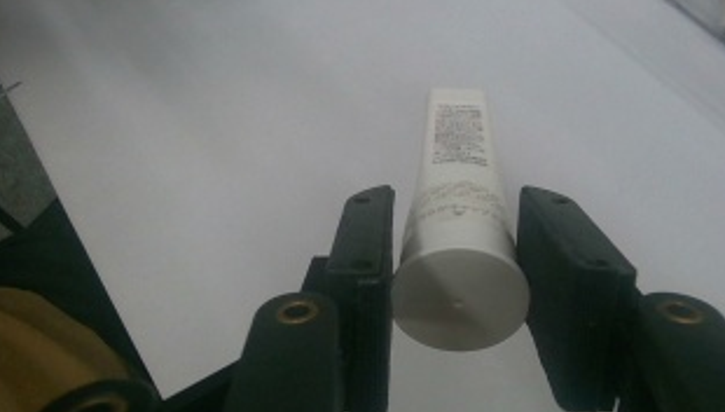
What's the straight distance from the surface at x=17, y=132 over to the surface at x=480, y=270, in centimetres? 117.5 centimetres
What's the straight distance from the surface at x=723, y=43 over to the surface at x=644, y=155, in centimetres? 8.7 centimetres
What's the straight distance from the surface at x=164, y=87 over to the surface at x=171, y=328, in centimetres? 12.6 centimetres
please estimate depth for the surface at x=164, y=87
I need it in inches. 10.7 inches
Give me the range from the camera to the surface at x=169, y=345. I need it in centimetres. 21.9 centimetres
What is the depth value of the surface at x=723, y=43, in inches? 10.0 inches
